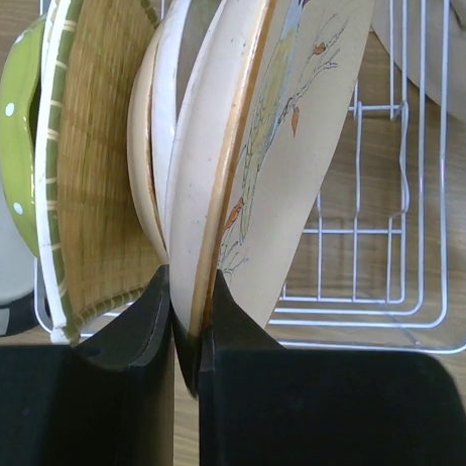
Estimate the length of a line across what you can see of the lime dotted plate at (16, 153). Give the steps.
Real size ≈ 10.6 cm
Opposite edges: (16, 227), (21, 34)
Apparent size = sqrt((21 - 16)^2 + (227 - 34)^2) = 193 px
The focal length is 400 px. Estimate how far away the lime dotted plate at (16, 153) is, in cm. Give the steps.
Distance from the camera = focal length * real size / apparent size = 400 * 10.6 / 193 = 22.0 cm
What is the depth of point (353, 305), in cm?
37.3
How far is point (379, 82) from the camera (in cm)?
37.1
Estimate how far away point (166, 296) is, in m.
0.113
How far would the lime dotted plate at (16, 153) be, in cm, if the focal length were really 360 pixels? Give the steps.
Distance from the camera = focal length * real size / apparent size = 360 * 10.6 / 193 = 19.8 cm
